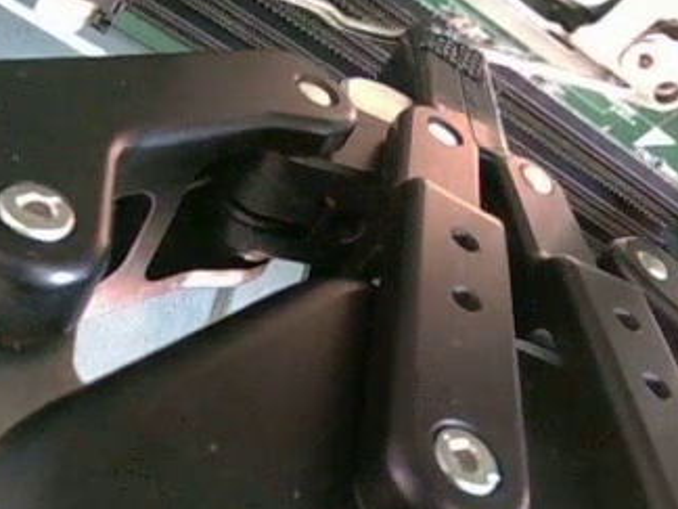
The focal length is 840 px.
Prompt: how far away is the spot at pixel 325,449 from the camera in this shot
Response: Approx. 6.5 cm

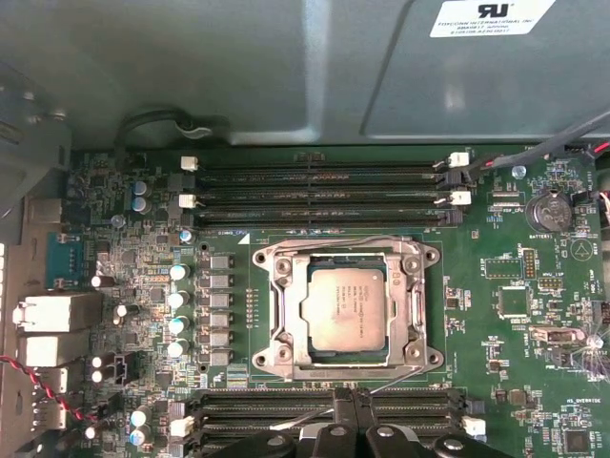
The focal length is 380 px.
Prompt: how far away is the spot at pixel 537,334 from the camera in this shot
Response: Approx. 20.1 cm

